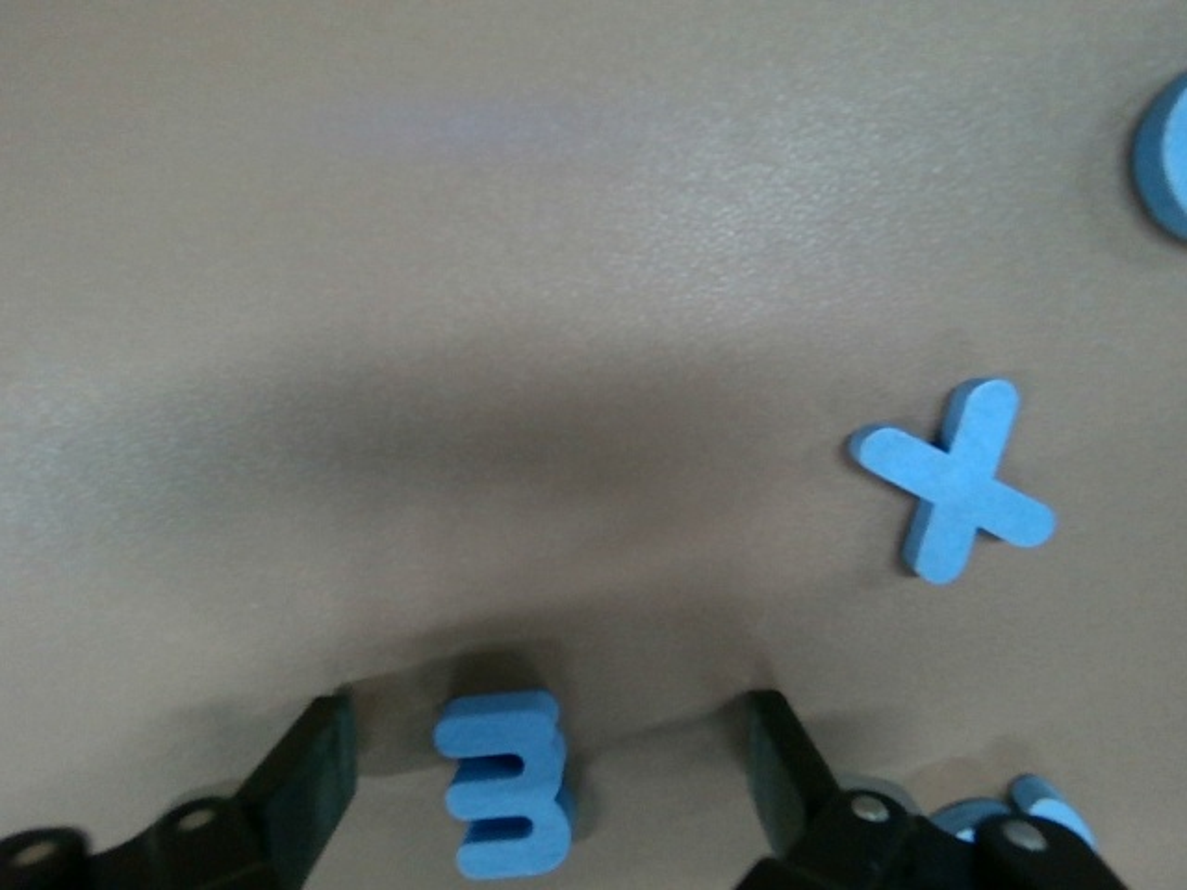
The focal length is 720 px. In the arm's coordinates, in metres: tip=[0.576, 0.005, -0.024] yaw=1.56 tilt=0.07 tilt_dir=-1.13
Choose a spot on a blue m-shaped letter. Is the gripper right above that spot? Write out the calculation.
Blue m-shaped letter: at (505, 783)
Spot straight below the gripper: (550, 709)
Offset right in the picture ≈ -0.006 m
Offset up in the picture ≈ -0.002 m
Picture right, in the arm's axes = (cos(yaw), sin(yaw)) = (cos(1.56), sin(1.56)) = (0.011, 1.000)
Picture up, in the arm's axes = (-sin(yaw), cos(yaw)) = (-1.000, 0.011)
Move = offset right × picture right + offset up × picture up = -0.006 × (0.011, 1.000) + (-0.002) × (-1.000, 0.011) = (0.002, -0.006) m
Target = tip + move = (0.576, 0.005) + (0.002, -0.006) = (0.578, -0.001) m
Length of the move = √(0.002² + (-0.006)²) = 0.006 m
Lined up (within 0.02 m)? 0.006 < 0.02, so yes
